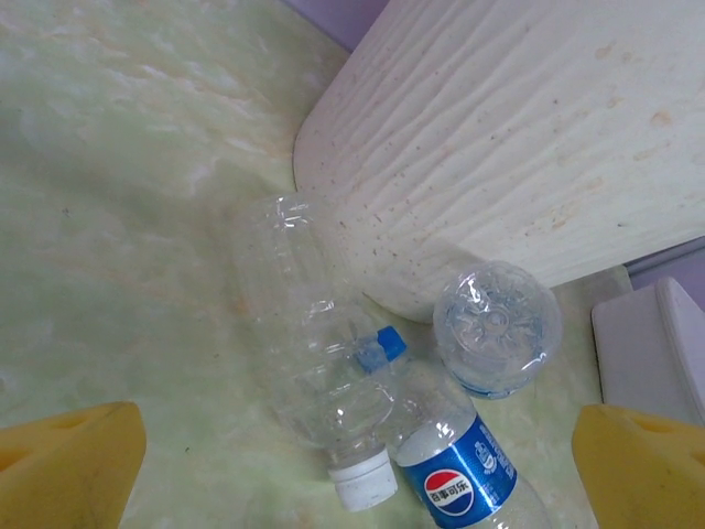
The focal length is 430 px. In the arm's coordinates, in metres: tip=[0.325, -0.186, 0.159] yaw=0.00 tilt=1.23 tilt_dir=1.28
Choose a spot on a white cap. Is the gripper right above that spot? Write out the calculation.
White cap: at (366, 484)
Spot straight below the gripper: (150, 476)
Error right in the picture ≈ 0.087 m
Error up in the picture ≈ 0.002 m
Picture right, in the arm's axes = (cos(yaw), sin(yaw)) = (cos(0.00), sin(0.00)) = (1.000, 0.000)
Picture up, in the arm's axes = (-sin(yaw), cos(yaw)) = (0.000, 1.000)
Move = error right · picture right + error up · picture up = 0.087 · (1.000, 0.000) + 0.002 · (0.000, 1.000) = (0.087, 0.002) m
New position = tip + move = (0.325, -0.186) + (0.087, 0.002) = (0.412, -0.184) m
Length of the move = √(0.087² + 0.002²) = 0.087 m
Lined up (within 0.02 m)? 0.087 ≥ 0.02, so no
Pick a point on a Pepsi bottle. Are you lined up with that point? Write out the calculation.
Pepsi bottle: at (458, 471)
Spot straight below the gripper: (150, 476)
Error right in the picture ≈ 0.145 m
Error up in the picture ≈ 0.014 m
Picture right, in the arm's axes = (cos(yaw), sin(yaw)) = (cos(0.00), sin(0.00)) = (1.000, 0.000)
Picture up, in the arm's axes = (-sin(yaw), cos(yaw)) = (0.000, 1.000)
Move = error right · picture right + error up · picture up = 0.145 · (1.000, 0.000) + 0.014 · (0.000, 1.000) = (0.145, 0.014) m
New position = tip + move = (0.325, -0.186) + (0.145, 0.014) = (0.470, -0.172) m
Length of the move = √(0.145² + 0.014²) = 0.146 m
Lined up (within 0.02 m)? 0.146 ≥ 0.02, so no
